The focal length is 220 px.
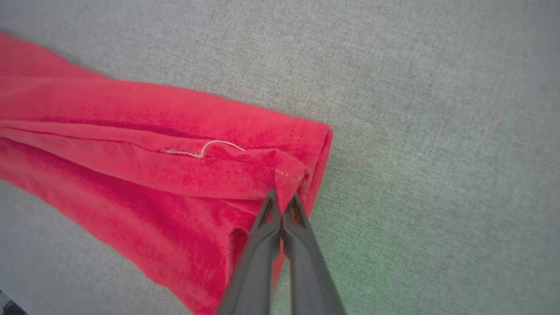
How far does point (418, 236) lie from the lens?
125 millimetres

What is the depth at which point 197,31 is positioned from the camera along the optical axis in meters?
0.158

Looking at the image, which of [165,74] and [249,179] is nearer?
[249,179]

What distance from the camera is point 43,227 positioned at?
0.165 m

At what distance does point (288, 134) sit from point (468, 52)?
0.137m

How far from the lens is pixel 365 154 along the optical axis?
5.31 inches

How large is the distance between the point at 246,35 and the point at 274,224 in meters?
0.137

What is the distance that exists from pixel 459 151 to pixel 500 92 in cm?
5.0

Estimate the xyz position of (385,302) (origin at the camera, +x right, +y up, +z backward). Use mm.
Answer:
(61, -85, -124)

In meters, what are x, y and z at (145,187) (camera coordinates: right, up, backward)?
(-0.087, -0.020, -0.138)

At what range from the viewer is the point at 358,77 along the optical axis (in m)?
0.142

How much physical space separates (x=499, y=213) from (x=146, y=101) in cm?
22.1

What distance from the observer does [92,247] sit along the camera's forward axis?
157 mm

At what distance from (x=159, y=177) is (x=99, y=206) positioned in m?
0.057

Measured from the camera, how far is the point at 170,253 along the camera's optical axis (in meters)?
0.131

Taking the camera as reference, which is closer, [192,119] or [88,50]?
[192,119]

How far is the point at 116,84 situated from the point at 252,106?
0.092 meters

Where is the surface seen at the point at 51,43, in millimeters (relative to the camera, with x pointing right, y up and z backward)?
(-199, 99, -175)

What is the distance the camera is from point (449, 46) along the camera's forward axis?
14.1cm

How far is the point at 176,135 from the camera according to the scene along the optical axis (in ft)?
0.415

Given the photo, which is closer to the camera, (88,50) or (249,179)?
(249,179)
